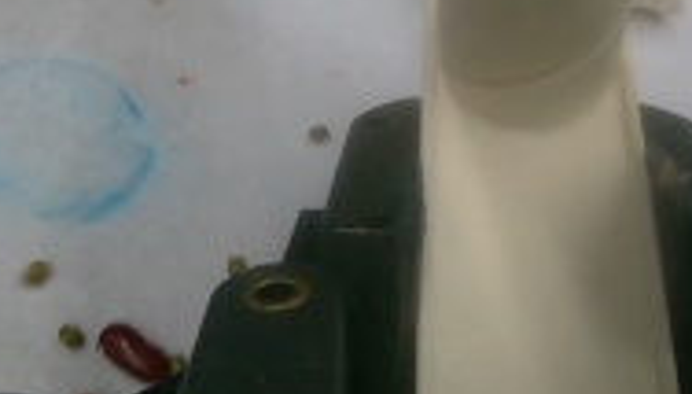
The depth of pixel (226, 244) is 0.194 m.
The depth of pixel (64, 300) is 0.180 m.
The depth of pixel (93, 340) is 0.176 m.
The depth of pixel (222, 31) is 0.226 m.
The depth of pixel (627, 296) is 0.083 m.
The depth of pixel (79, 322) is 0.178 m.
